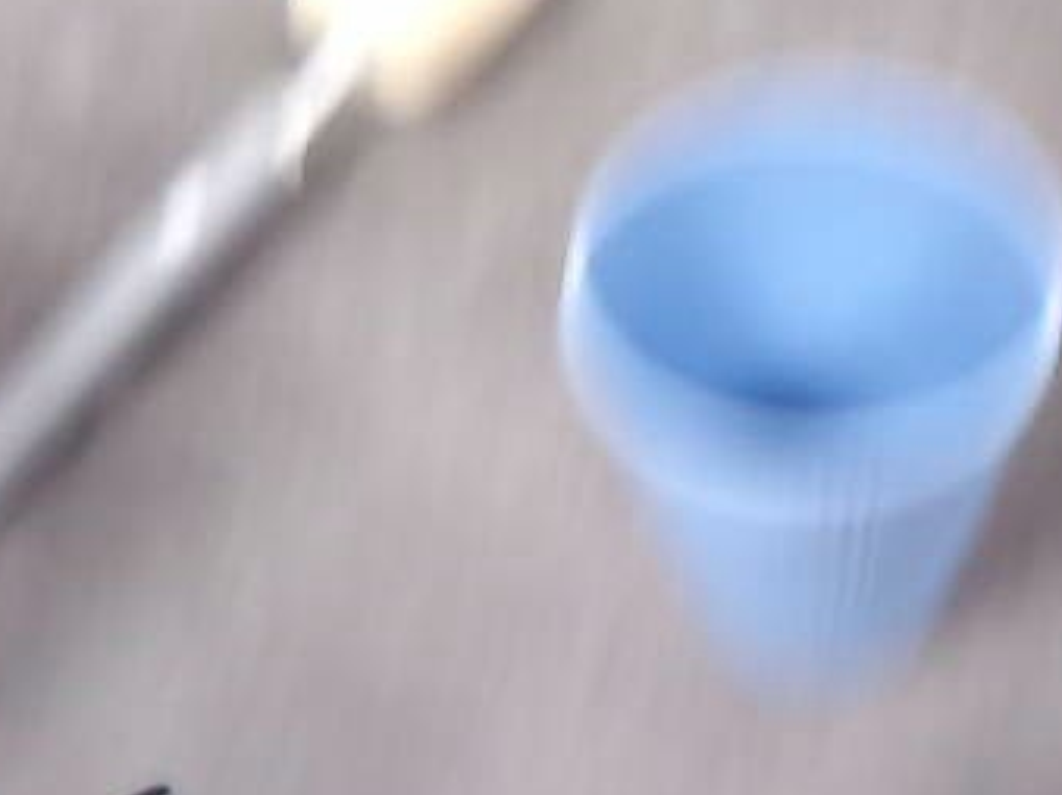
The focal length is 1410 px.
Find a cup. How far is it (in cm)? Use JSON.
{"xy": [822, 258], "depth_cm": 26.4}
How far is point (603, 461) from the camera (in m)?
0.34
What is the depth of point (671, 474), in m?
0.22
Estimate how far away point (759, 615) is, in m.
0.27
